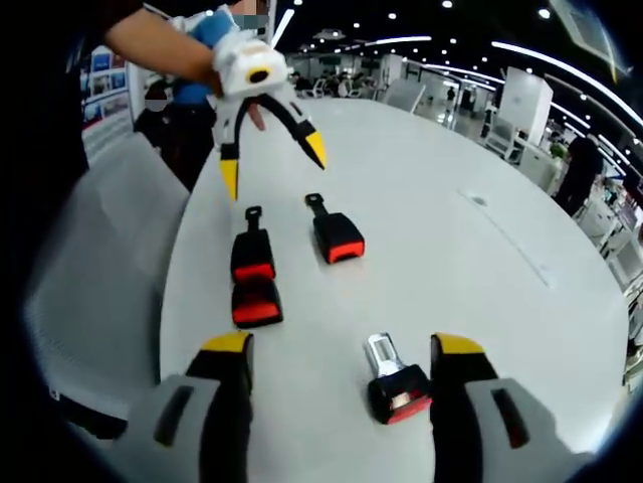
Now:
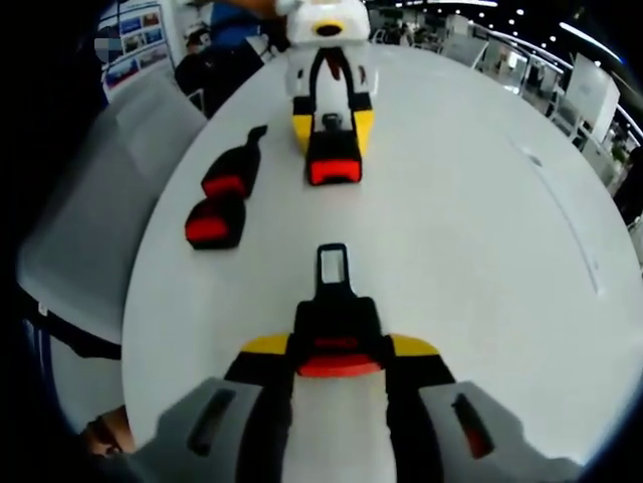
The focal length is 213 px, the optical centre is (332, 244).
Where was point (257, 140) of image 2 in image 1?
[257, 221]
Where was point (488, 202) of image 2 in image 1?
[452, 249]
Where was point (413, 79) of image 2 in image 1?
[368, 141]
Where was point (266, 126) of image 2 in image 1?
[260, 207]
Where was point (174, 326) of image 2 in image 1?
hidden
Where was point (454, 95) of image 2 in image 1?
[405, 151]
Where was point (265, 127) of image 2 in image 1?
[259, 208]
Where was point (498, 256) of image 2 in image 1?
[467, 286]
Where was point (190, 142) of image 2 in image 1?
[176, 216]
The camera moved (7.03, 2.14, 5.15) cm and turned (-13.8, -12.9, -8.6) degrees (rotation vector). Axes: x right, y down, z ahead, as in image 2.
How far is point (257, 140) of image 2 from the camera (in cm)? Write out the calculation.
In image 1: (257, 221)
Lens distortion: too large to triangulate
Depth ≈ 25.3 cm
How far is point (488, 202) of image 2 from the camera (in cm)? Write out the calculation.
In image 1: (452, 249)
Lens distortion: too large to triangulate
Depth ≈ 17.8 cm
